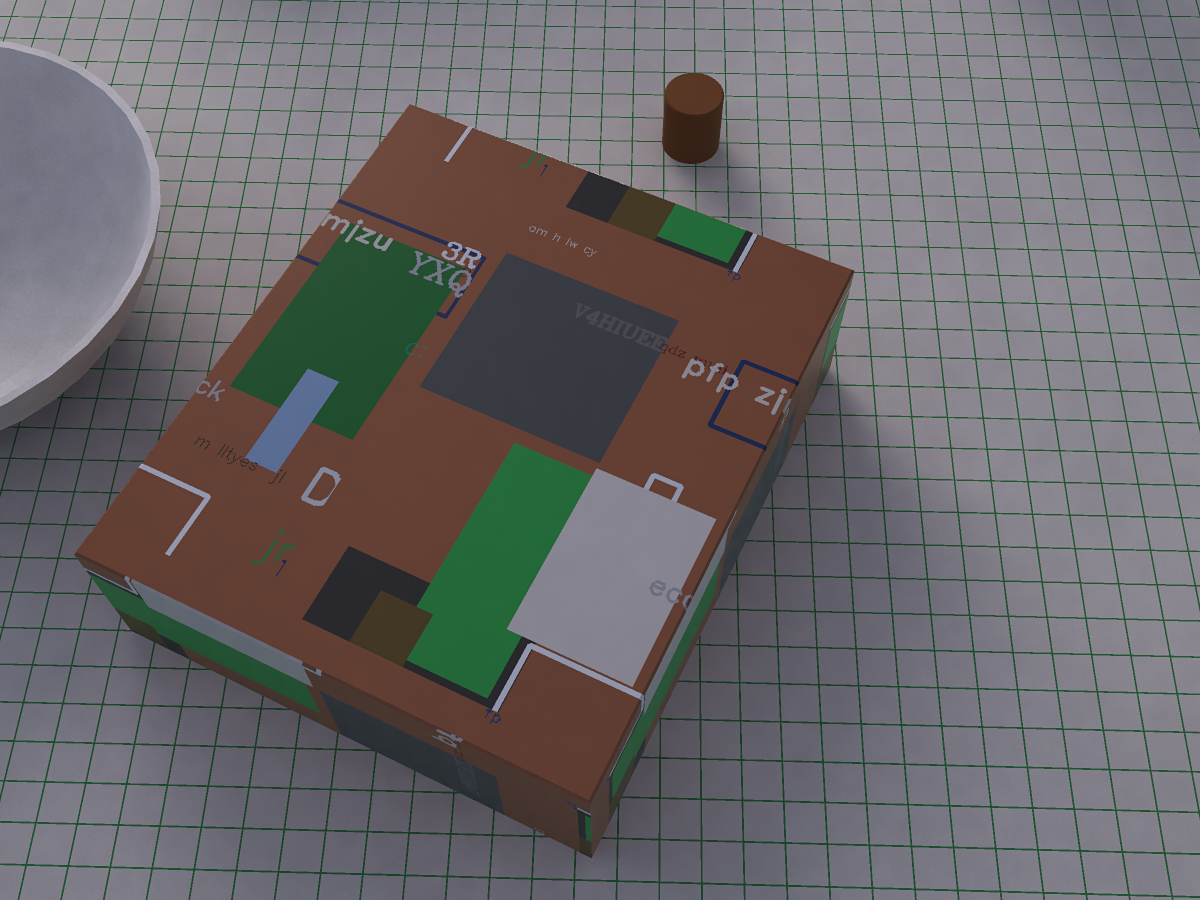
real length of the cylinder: 35 millimeters
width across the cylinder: 23 millimeters
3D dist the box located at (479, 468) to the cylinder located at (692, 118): 190 millimeters
